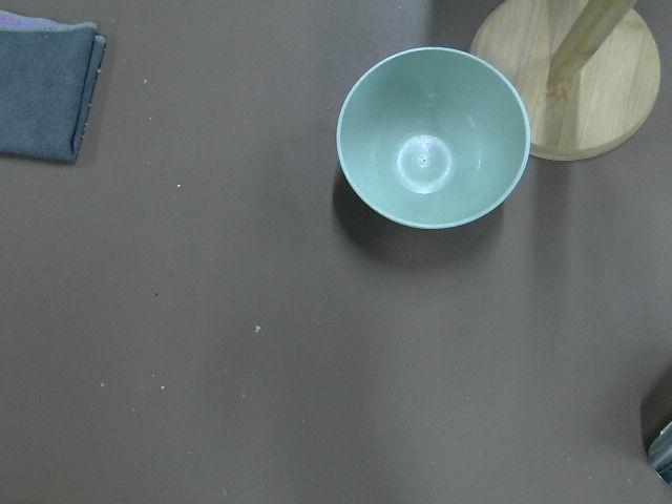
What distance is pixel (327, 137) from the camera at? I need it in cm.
40.7 centimetres
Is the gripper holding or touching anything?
No gripper fingers are clearly visible, and nothing is seen being held.
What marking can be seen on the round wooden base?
It has visible wood grain lines.
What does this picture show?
A pale green bowl sits on a grey-brown surface, with a round wooden base with a post, a folded dark cloth and part of a shiny metallic object near the edges.
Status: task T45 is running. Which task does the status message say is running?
Task T45
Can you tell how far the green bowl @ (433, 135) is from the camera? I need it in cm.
39.0 centimetres
